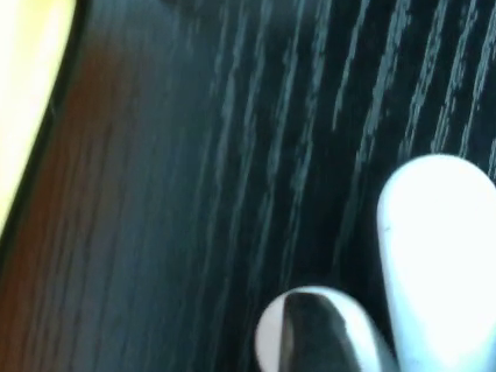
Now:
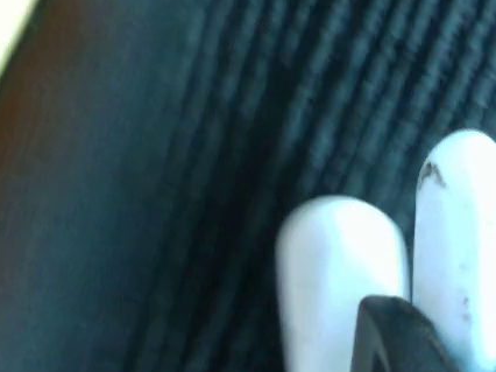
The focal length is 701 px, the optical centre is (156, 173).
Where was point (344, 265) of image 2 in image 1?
[427, 357]
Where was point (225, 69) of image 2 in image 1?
[267, 141]
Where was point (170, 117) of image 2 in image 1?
[213, 199]
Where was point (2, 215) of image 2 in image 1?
[47, 319]
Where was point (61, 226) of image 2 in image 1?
[109, 327]
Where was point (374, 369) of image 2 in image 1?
on the gripper
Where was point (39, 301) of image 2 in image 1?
out of view
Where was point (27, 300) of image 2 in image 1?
out of view
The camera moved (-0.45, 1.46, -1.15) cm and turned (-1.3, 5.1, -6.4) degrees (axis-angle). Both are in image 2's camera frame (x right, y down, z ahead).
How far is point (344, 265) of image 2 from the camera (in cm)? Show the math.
In image 1: (427, 357)
Lens distortion: small
With the camera's turn undone = (427, 357) rotated by (1.3, -5.1, 6.4) degrees = (336, 360)
Shift in y = 360 - 265 = 95 px
Pixels from centre = 360 - 173 = 187 px
Depth = (focal length * move down - pixels from centre * move ahead) / shift = (701 * 1.46 - 187 * (-1.15)) / 95 = (1023.46 - (-215.05)) / 95 = 1238.51 / 95 = 13.0 cm
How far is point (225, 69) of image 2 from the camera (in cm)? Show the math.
In image 1: (267, 141)
Lens distortion: small
With the camera's turn undone = (267, 141) rotated by (1.3, -5.1, 6.4) degrees = (208, 134)
Shift in y = 134 - 69 = 65 px
Pixels from centre = 134 - 173 = -39 px
Depth = (focal length * move down - pixels from centre * move ahead) / shift = (701 * 1.46 - (-39) * (-1.15)) / 65 = (1023.46 - 44.85) / 65 = 978.61 / 65 = 15.1 cm
